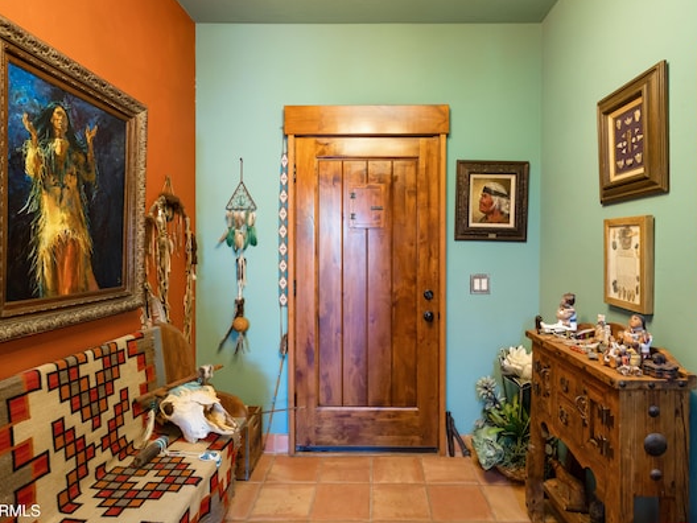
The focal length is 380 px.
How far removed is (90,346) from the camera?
170 cm

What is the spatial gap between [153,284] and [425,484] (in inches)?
75.5

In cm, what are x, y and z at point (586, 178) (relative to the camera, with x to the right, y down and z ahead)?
(125, -43, 194)

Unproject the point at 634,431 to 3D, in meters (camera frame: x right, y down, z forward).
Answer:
(0.92, 0.54, 1.19)

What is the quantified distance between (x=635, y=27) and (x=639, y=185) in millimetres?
678

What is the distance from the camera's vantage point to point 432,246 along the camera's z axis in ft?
8.32

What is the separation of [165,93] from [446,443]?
2781 mm

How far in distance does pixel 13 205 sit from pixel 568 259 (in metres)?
2.50

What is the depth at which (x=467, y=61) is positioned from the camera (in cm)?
252

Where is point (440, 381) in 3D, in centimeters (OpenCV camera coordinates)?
(62, 80, 255)

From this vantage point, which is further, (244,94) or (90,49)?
(244,94)

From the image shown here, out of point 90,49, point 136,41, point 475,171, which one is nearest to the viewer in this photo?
point 90,49

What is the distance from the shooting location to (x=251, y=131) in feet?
8.70

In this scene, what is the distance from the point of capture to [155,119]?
2.20 meters

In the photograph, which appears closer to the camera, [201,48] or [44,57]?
[44,57]

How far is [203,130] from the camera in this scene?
266 cm

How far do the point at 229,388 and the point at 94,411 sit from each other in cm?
124

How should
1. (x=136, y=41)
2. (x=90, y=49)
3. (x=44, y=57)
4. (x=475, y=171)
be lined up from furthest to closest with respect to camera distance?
1. (x=475, y=171)
2. (x=136, y=41)
3. (x=90, y=49)
4. (x=44, y=57)

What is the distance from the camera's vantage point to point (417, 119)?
2.49 metres

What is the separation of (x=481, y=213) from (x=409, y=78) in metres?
1.03

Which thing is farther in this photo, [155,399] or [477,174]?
[477,174]

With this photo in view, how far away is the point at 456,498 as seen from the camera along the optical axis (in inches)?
82.1

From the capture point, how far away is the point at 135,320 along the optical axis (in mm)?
2028
